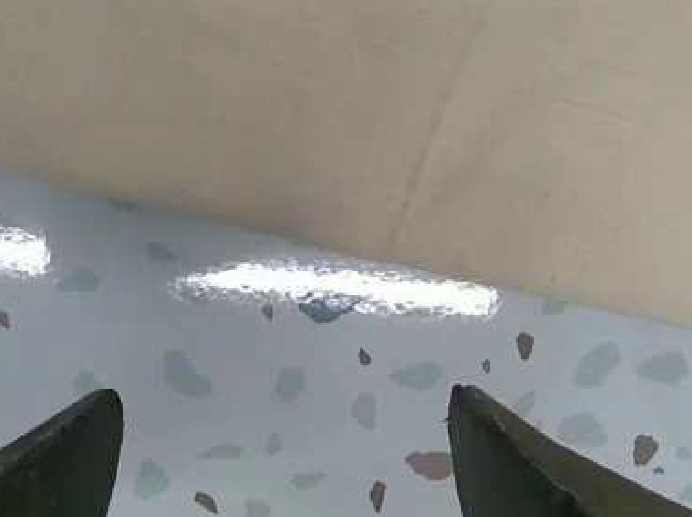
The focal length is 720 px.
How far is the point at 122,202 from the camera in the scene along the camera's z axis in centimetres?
18.7

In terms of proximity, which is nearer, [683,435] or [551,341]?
[551,341]

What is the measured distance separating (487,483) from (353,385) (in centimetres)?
10.8

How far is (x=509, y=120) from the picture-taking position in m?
0.203

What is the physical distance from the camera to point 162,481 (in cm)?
21.8

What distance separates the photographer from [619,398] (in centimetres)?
25.1

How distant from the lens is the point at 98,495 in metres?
0.128

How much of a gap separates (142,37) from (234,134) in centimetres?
3.3

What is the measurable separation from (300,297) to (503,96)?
8.1 cm

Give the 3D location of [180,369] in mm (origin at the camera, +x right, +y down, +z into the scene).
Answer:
(-48, 32, 207)

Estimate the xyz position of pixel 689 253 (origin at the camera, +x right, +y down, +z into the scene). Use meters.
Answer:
(0.110, -0.001, 0.231)

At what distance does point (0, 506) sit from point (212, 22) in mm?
128

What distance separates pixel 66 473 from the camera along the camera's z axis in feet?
0.363

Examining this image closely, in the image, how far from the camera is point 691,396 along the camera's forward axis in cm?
25.9

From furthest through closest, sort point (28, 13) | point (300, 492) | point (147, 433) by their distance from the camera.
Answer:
point (300, 492) → point (147, 433) → point (28, 13)

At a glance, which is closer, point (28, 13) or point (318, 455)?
point (28, 13)

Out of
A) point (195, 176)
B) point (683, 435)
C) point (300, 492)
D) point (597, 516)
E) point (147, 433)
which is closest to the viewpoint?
point (597, 516)

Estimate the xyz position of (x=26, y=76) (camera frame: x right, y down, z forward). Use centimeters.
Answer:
(-7.8, -4.4, 17.2)

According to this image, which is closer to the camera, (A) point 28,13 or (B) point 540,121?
(A) point 28,13

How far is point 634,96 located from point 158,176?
13.4 cm

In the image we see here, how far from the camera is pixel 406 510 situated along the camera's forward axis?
0.803ft

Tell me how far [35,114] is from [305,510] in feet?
0.484

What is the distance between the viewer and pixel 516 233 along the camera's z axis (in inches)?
8.56
